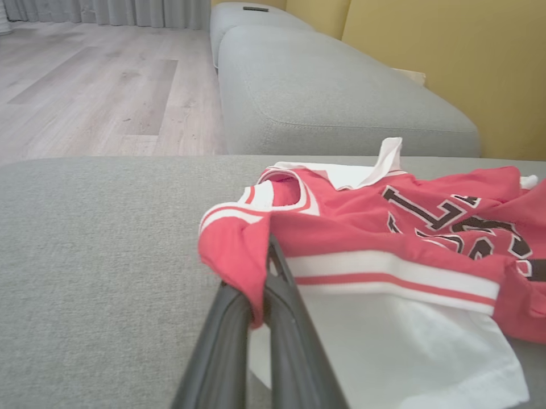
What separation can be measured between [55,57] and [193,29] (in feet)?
5.566

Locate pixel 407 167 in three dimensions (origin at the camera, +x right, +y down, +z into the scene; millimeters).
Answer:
(177, -48, 380)

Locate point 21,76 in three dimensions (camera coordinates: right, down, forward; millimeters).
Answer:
(-1413, -724, 1450)

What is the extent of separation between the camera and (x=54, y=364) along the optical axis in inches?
5.43

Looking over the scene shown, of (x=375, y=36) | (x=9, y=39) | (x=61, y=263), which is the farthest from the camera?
(x=9, y=39)

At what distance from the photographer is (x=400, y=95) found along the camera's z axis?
686mm

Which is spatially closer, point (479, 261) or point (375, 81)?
point (479, 261)

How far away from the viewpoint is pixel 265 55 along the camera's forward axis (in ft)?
2.765

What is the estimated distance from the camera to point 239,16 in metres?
1.513

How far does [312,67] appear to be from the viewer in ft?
2.474

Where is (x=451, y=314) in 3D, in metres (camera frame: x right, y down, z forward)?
(0.086, 0.054, 0.135)

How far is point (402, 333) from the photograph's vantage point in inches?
5.23

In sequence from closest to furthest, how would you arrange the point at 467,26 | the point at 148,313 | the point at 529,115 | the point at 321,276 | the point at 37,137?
the point at 321,276 < the point at 148,313 < the point at 529,115 < the point at 467,26 < the point at 37,137

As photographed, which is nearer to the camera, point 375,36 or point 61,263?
point 61,263

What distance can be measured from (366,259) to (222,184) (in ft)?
0.641

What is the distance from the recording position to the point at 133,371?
0.463ft

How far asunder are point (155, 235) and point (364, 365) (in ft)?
0.568

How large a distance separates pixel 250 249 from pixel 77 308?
149 mm

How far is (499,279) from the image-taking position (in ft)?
0.459

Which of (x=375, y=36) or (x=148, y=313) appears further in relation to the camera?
(x=375, y=36)

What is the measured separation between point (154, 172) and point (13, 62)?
2204mm

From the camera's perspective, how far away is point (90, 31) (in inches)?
99.69

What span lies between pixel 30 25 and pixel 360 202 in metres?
3.834
